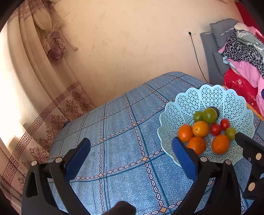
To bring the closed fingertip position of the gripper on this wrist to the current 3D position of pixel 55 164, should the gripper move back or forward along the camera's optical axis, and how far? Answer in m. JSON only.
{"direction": "back", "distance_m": 0.079}

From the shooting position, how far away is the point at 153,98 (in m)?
0.386

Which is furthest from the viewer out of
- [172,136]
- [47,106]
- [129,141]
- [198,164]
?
[47,106]

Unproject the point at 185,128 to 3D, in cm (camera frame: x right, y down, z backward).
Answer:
(11.4, 4.0, -18.7)

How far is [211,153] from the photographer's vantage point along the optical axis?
0.458 ft

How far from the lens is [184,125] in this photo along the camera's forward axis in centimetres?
19.5

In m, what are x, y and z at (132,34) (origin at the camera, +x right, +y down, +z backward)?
(0.021, -0.805, -0.874)

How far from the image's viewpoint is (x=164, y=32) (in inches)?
34.55

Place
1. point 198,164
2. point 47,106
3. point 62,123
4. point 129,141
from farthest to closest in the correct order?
point 62,123, point 47,106, point 129,141, point 198,164

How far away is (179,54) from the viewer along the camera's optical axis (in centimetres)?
101.9

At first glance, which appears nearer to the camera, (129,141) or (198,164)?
(198,164)

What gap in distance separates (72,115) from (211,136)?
931 millimetres

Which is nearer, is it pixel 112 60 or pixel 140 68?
pixel 112 60

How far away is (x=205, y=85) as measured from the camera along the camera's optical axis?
208 millimetres

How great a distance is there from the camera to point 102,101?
1230 mm

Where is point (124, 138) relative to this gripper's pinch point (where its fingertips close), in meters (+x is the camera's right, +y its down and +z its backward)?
(-0.021, 0.052, -0.170)

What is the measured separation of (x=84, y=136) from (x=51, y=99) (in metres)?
0.441

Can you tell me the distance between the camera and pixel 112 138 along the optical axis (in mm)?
318

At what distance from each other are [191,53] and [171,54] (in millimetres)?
301

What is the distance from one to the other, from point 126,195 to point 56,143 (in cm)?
48.9

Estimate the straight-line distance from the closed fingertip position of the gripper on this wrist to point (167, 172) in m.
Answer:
0.124

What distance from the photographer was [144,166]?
0.667 feet

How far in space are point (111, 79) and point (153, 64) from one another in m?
0.512

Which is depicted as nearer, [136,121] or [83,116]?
[136,121]

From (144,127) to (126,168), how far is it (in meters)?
0.131

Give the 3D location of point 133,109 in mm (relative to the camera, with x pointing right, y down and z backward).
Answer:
(9, 0, -392)

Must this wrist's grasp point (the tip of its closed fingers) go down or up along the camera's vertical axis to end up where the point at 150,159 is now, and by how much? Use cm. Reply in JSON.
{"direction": "down", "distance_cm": 7.9}
